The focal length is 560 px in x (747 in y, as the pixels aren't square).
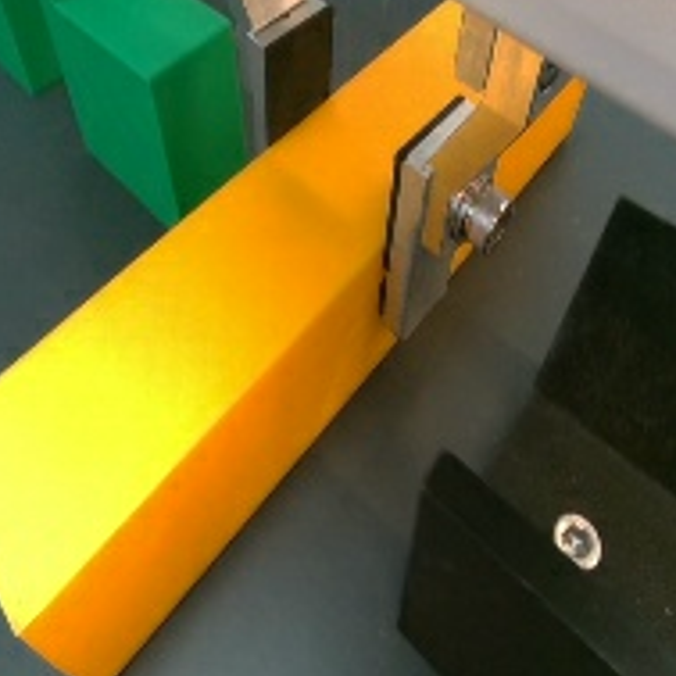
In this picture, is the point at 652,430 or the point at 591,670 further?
the point at 652,430

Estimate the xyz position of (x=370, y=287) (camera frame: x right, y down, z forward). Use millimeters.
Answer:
(7, -9, 129)

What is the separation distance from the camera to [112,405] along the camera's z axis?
3.97 inches

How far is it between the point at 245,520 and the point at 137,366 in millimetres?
40

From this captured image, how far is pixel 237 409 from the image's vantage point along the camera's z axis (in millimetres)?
105

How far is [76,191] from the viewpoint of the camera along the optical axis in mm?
193

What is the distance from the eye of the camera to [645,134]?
0.206 meters

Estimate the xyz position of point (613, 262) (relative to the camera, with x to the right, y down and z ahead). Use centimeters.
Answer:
(6.4, -1.3, 13.3)

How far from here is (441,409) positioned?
0.149 metres

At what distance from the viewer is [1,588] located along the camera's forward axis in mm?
85

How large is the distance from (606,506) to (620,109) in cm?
13.3

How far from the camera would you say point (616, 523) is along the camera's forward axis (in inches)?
4.95

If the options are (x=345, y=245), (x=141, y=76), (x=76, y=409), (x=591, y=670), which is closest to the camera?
(x=591, y=670)

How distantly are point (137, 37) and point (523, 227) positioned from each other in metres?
0.124

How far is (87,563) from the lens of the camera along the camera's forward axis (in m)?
0.088

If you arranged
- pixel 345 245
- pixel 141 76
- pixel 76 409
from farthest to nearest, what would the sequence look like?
1. pixel 141 76
2. pixel 345 245
3. pixel 76 409

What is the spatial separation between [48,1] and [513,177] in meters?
0.149

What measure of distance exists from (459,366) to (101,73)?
0.122 metres

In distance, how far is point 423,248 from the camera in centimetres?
11.8

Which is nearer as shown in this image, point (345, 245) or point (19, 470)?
point (19, 470)

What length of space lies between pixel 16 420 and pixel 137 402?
0.022 m

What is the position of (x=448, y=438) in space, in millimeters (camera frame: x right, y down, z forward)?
(28, 19, 145)

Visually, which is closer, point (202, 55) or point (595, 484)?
point (595, 484)
